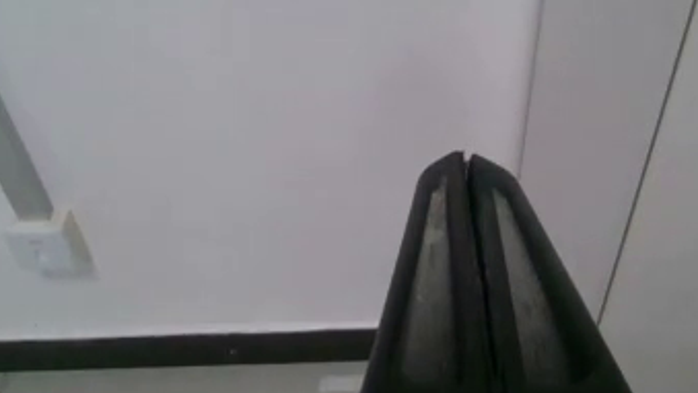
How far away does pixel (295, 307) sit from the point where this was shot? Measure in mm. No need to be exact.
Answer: 748
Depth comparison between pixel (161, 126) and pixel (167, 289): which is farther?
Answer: pixel (167, 289)
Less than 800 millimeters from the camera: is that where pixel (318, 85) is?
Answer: Yes
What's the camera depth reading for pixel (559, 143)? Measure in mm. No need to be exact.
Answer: 474
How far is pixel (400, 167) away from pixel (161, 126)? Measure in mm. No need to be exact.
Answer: 212
